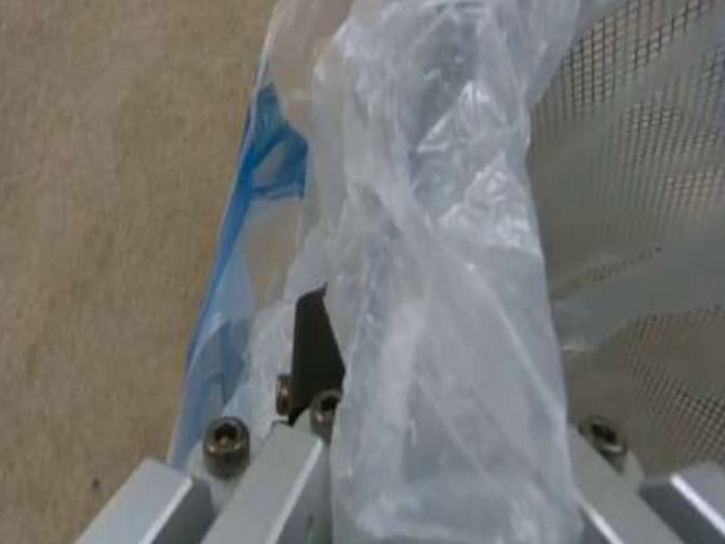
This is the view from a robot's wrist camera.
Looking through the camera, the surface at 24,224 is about 16.7 inches away.
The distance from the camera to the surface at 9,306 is 16.1 inches.
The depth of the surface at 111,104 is 18.2 inches.
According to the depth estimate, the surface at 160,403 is 16.4 inches from the camera.
